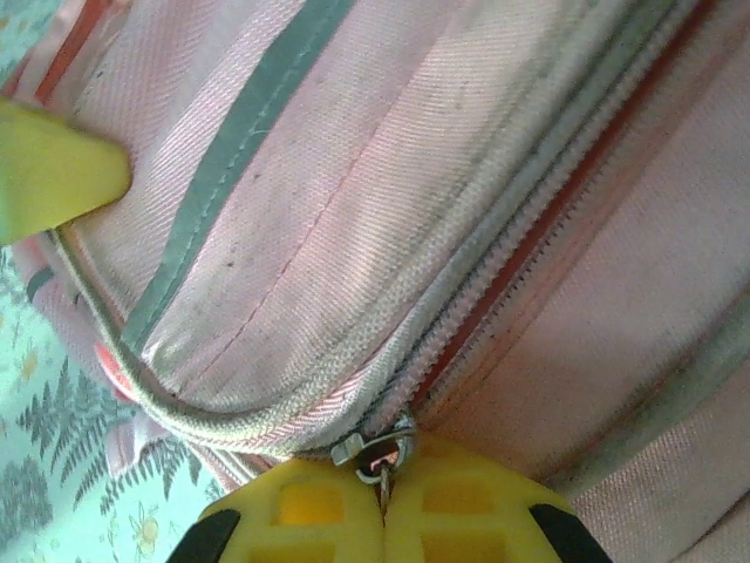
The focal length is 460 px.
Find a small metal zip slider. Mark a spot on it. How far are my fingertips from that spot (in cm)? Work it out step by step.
Where the fingertips would meet: pixel (384, 455), depth ≈ 9.3 cm
Small metal zip slider: pixel (376, 458), depth ≈ 7.6 cm
Forward = object depth − fingertip depth = 7.6 − 9.3 = -1.7 cm
Right of the fingertips ≈ -0.1 cm
Down from the fingertips ≈ -0.6 cm
Distance = √(forward² + right² + down²) = √((-1.7)² + (-0.1)² + (-0.6)²) = 1.8 cm
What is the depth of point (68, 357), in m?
0.289
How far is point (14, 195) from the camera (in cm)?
11.8
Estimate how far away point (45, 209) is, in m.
0.124
